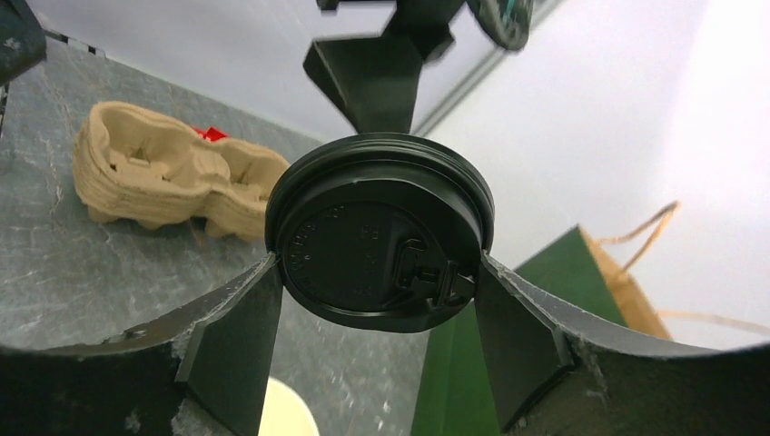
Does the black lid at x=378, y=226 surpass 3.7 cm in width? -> yes
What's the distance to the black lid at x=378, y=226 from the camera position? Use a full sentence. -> The camera sees the black lid at x=378, y=226 at a depth of 133 mm.
